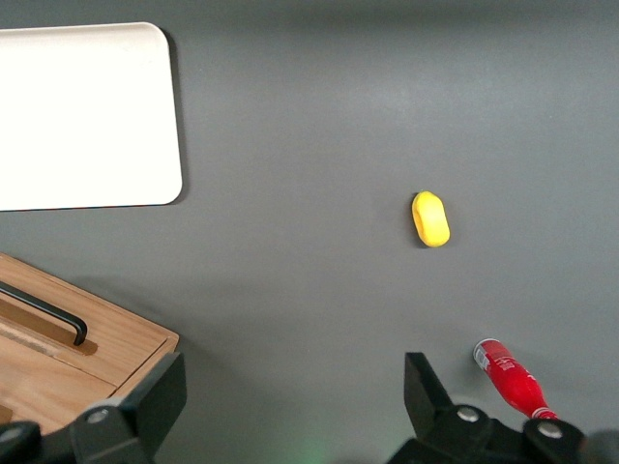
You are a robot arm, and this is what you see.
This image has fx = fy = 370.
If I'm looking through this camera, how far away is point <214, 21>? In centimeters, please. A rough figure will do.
Close to 54 cm.
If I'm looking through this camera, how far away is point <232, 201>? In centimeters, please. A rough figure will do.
Around 59 cm.
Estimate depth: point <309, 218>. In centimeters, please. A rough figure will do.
About 59 cm.
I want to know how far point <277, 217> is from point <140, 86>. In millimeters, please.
Roughly 286 mm.
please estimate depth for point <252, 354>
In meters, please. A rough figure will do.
Approximately 0.63 m.
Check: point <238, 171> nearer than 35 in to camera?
yes
